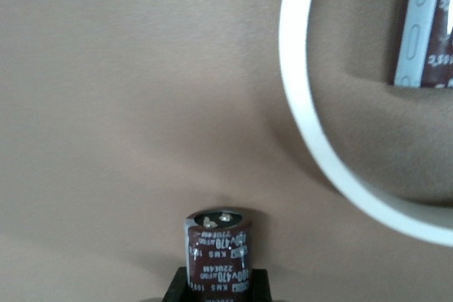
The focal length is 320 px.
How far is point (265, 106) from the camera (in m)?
0.14
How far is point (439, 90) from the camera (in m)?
0.13
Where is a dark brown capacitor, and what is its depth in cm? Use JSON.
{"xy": [217, 285], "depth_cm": 13.4}
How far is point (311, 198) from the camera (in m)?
0.15
